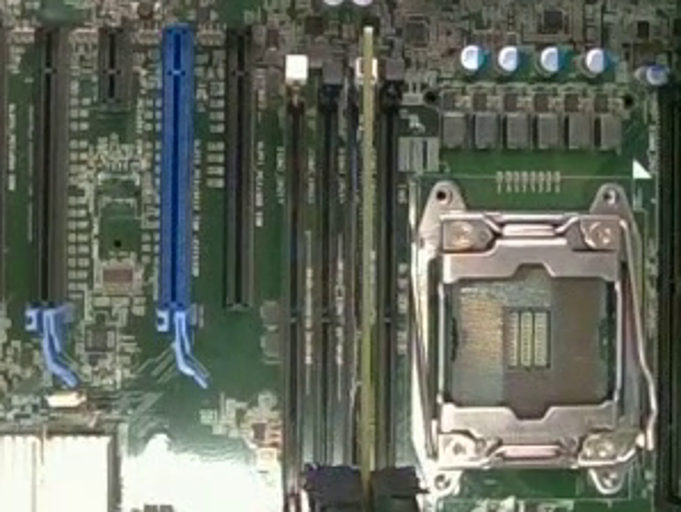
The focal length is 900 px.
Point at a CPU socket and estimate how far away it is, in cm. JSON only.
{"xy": [533, 378], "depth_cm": 29.7}
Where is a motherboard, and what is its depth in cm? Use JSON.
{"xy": [238, 197], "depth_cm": 29.6}
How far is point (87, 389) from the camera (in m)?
0.294
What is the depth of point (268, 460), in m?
0.296
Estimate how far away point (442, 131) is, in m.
0.299
